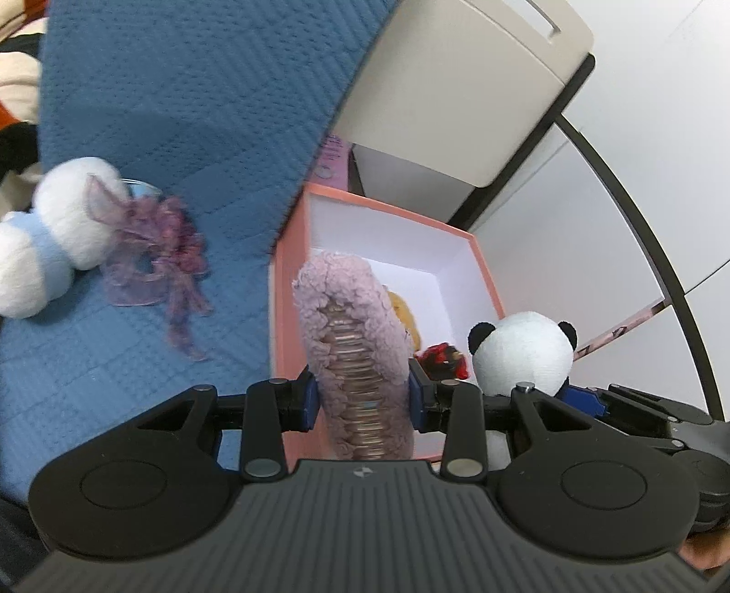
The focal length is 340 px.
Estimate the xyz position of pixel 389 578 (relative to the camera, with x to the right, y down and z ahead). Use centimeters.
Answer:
(0.3, 4.0, 3.8)

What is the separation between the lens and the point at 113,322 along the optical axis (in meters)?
0.33

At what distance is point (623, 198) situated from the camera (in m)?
0.44

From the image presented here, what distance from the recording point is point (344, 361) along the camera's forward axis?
123mm

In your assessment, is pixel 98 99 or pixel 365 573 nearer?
pixel 365 573

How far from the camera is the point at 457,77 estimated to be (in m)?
0.37

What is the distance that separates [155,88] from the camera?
26.1cm

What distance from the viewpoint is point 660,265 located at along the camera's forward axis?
1.268 feet

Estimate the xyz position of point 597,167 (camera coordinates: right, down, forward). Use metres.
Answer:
(0.395, -0.228, 0.480)

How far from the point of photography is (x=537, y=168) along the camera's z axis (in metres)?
0.56

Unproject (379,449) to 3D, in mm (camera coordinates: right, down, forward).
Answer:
(5, 60, 133)

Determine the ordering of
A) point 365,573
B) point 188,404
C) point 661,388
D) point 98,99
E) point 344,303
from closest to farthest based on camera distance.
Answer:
1. point 365,573
2. point 188,404
3. point 344,303
4. point 98,99
5. point 661,388

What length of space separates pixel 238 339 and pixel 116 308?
0.16 meters

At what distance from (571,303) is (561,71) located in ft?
1.18

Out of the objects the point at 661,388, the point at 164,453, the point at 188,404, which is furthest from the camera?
the point at 661,388

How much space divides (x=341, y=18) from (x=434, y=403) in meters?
0.33

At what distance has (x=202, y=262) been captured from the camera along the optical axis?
40.7 centimetres

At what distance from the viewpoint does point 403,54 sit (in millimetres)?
336

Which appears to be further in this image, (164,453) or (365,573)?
(164,453)

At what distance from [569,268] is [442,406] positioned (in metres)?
0.50

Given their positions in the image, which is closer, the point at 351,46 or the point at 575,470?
the point at 575,470

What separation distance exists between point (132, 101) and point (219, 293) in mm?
262

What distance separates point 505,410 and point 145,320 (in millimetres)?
393
